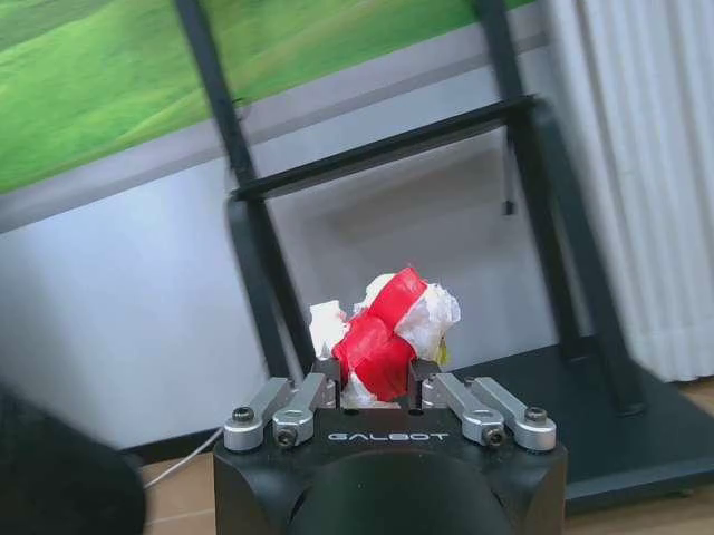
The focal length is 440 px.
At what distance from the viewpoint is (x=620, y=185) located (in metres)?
0.762

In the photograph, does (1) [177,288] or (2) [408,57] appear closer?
(2) [408,57]

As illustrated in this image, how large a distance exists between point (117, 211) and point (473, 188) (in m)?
0.825

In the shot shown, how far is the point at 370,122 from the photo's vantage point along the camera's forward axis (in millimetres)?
930

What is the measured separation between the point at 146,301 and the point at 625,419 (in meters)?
1.023

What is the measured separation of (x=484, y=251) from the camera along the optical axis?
957 millimetres

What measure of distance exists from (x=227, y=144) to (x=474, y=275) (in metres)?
0.586

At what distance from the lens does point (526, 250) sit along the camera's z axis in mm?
946

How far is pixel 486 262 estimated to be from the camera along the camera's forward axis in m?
0.961

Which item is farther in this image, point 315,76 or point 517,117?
point 315,76

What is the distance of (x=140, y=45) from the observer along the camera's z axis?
950 millimetres

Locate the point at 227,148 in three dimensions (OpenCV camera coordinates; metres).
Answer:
(-0.237, -0.235, 0.833)

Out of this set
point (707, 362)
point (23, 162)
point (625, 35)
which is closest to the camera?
point (625, 35)

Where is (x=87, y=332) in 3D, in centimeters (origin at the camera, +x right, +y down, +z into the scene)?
(-67.6, 15.8, 111.5)

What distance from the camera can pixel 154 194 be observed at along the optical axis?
101.7 cm

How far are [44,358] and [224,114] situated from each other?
84.3 centimetres

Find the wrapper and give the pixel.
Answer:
(384,333)

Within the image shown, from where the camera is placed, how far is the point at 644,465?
56.1 cm
